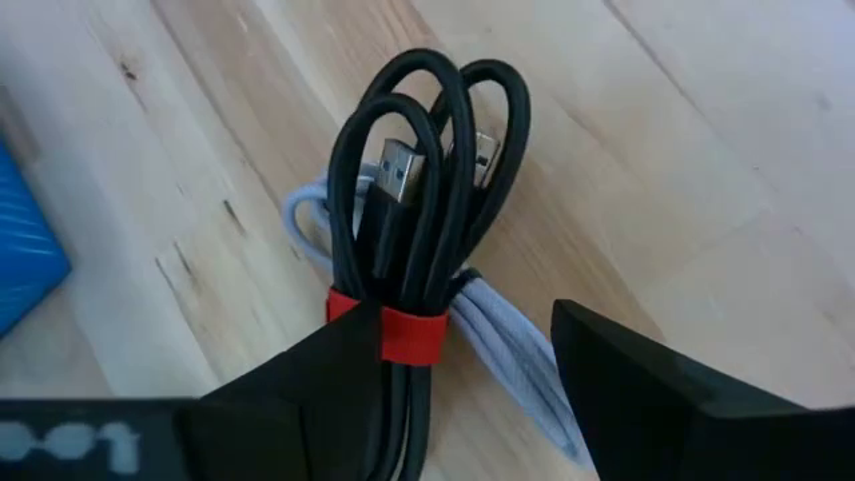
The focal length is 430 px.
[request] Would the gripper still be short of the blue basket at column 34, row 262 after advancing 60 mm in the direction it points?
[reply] no
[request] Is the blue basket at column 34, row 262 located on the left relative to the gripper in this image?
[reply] yes
